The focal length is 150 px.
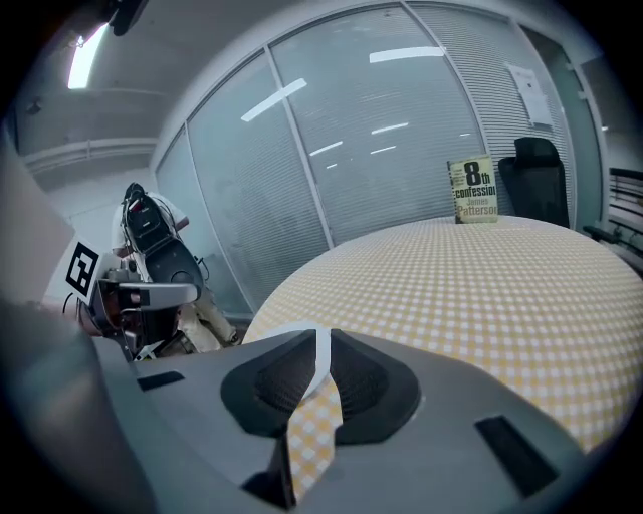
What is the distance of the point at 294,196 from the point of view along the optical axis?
95.6 cm

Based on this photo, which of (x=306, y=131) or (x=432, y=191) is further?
(x=306, y=131)

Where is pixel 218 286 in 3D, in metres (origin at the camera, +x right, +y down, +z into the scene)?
(-1.255, 0.371, 1.605)

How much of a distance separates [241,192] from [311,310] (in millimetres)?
1140

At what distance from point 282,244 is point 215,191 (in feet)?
2.653

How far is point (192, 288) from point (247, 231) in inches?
44.51

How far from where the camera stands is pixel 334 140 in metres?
0.754

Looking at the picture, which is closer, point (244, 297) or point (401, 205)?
point (401, 205)

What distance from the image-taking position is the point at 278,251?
3.781ft

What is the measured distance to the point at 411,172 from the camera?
702mm

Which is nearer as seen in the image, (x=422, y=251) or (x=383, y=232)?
(x=422, y=251)

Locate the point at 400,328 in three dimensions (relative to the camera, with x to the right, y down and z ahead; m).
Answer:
(0.113, 0.106, 0.194)

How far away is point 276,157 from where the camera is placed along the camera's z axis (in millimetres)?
884

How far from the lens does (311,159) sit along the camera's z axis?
2.735 ft

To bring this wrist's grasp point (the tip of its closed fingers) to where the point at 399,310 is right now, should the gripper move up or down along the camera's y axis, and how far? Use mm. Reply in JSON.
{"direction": "down", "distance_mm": 38}

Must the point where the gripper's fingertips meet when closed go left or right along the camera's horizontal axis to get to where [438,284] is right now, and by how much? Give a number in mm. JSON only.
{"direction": "right", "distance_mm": 227}

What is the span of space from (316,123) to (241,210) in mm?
837

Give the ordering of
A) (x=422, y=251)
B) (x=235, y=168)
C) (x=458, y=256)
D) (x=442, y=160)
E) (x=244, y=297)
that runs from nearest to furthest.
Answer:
(x=458, y=256)
(x=422, y=251)
(x=442, y=160)
(x=235, y=168)
(x=244, y=297)

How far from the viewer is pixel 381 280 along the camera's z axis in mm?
332

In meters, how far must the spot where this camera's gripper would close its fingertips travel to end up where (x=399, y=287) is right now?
0.241

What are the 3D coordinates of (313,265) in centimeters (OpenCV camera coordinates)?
(-3.3, 3.7, 57.4)

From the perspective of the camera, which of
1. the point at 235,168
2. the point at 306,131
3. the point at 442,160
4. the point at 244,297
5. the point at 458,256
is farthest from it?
the point at 244,297

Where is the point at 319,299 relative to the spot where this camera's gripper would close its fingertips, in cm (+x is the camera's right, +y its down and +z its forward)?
(0.1, 4.7, 23.3)

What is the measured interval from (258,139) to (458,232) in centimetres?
125.7

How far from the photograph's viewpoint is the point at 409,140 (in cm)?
63.7

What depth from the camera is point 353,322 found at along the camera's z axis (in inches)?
9.45

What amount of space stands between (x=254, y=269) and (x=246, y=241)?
0.266m
